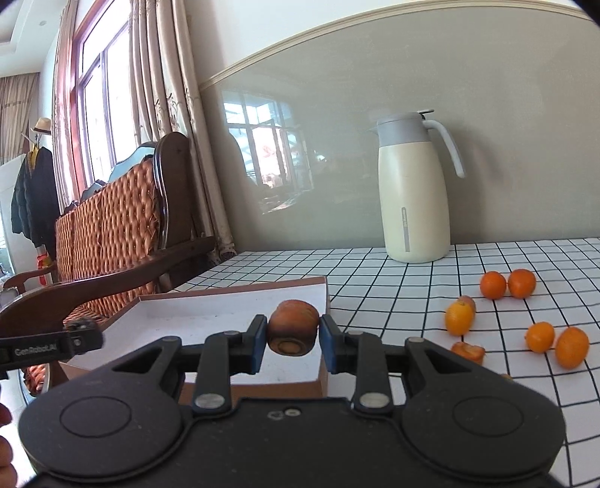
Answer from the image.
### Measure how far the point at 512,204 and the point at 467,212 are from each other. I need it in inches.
4.5 inches

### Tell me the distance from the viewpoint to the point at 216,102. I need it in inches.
29.9 inches

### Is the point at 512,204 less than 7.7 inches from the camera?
nope

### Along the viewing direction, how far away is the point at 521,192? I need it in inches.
17.6 inches

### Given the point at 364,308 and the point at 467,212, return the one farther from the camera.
the point at 467,212

